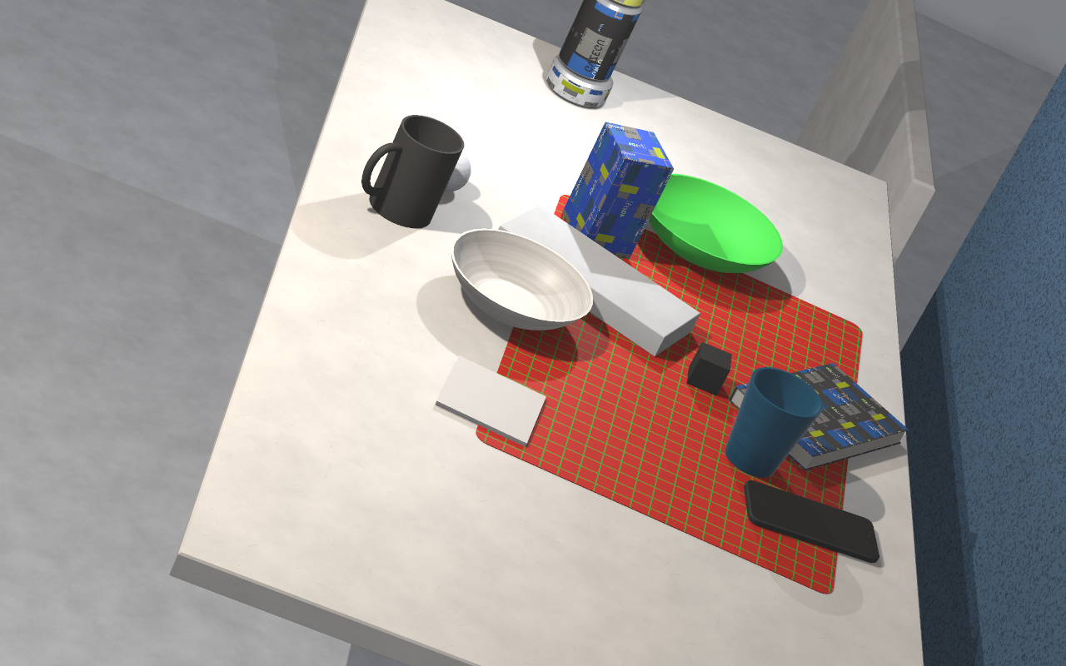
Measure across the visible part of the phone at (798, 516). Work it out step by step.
Real size ~ 15.4 cm
Edges: (745, 499), (876, 543)
Apparent size = sqrt((876 - 745)**2 + (543 - 499)**2) = 138 px
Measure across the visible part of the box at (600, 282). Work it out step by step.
Real size ~ 24.2 cm
Edges: (509, 221), (681, 337)
Apparent size = sqrt((681 - 509)**2 + (337 - 221)**2) = 207 px
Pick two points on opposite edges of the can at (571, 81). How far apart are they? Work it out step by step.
Real size ~ 8.4 cm
Edges: (547, 72), (607, 96)
Apparent size = sqrt((607 - 547)**2 + (96 - 72)**2) = 65 px
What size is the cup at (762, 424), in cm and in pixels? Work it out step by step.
Real size ~ 11.9 cm
Edges: (733, 463), (798, 377)
Apparent size = sqrt((798 - 733)**2 + (463 - 377)**2) = 108 px
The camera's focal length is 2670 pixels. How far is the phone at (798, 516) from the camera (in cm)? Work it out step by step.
Distance = focal length * real size / apparent size = 2670 * 15.4 / 138 = 298.0 cm
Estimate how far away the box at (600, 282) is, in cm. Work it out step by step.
Distance = focal length * real size / apparent size = 2670 * 24.2 / 207 = 312.1 cm
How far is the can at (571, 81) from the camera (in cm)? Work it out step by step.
Distance = focal length * real size / apparent size = 2670 * 8.4 / 65 = 345.0 cm
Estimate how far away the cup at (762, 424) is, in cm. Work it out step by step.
Distance = focal length * real size / apparent size = 2670 * 11.9 / 108 = 294.2 cm
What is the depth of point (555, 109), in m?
3.444
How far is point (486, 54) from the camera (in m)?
3.497
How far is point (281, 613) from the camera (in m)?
2.423
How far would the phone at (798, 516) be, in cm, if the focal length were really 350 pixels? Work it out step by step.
Distance = focal length * real size / apparent size = 350 * 15.4 / 138 = 39.1 cm
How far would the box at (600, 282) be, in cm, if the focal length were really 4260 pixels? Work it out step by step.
Distance = focal length * real size / apparent size = 4260 * 24.2 / 207 = 498.0 cm
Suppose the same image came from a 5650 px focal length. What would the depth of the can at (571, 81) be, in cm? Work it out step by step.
Distance = focal length * real size / apparent size = 5650 * 8.4 / 65 = 730.2 cm
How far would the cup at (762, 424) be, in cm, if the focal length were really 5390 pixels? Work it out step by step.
Distance = focal length * real size / apparent size = 5390 * 11.9 / 108 = 593.9 cm
